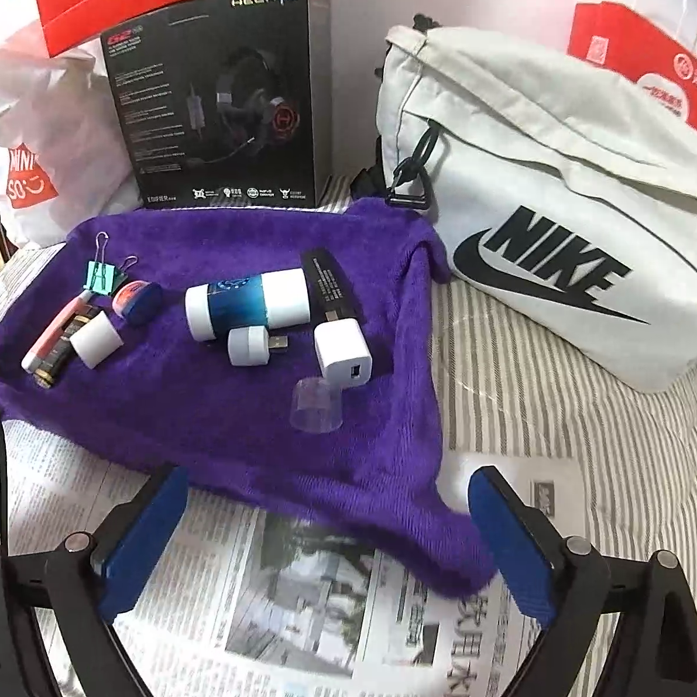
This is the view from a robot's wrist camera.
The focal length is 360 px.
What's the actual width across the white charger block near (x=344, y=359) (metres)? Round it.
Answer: 0.03 metres
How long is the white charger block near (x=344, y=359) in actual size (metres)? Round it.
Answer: 0.04 metres
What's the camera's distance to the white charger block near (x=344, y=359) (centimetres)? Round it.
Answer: 19 centimetres
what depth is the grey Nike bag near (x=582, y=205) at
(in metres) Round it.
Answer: 0.16 metres
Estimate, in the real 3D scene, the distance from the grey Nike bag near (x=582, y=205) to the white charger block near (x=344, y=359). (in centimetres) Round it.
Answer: 17 centimetres
